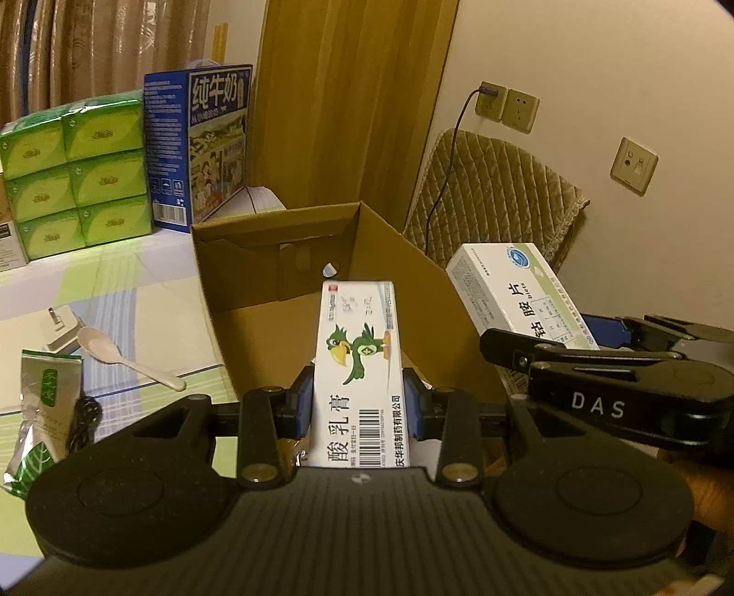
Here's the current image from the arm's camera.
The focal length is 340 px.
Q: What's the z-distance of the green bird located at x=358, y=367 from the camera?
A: ~14.5 centimeters
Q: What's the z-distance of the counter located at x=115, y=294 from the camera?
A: ~39.9 centimeters
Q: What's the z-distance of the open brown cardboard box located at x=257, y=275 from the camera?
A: ~40.6 centimeters
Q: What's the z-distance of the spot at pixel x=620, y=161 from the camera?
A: ~49.1 centimeters
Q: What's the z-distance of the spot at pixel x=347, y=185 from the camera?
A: ~87.1 centimeters
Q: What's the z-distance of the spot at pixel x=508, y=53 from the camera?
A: ~61.5 centimeters
